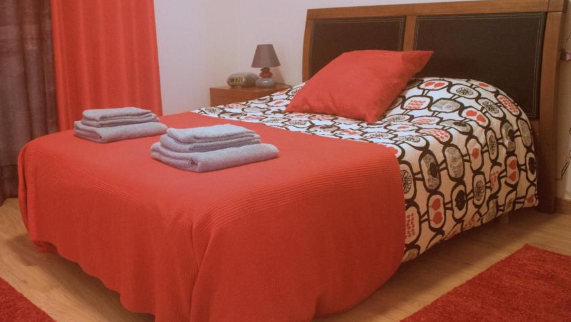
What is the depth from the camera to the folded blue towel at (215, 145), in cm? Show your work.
Opposite edges: (158, 140), (260, 142)
Actual size across the view: about 36.6 cm
Size in the image = sqrt((260 - 158)^2 + (142 - 140)^2) = 102 px
Focal length: about 540 px
Depth = focal length * actual size / size in the image = 540 * 36.6 / 102 = 193.8 cm
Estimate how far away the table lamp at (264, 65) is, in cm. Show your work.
Opposite edges: (265, 43), (265, 87)
Actual size across the view: about 31.8 cm
Size in the image = 87 - 43 = 44 px
Depth = focal length * actual size / size in the image = 540 * 31.8 / 44 = 390.3 cm
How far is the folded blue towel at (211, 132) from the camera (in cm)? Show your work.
Opposite edges: (164, 136), (249, 129)
Actual size across the view: about 31.0 cm
Size in the image = sqrt((249 - 164)^2 + (136 - 129)^2) = 85 px
Depth = focal length * actual size / size in the image = 540 * 31.0 / 85 = 196.9 cm
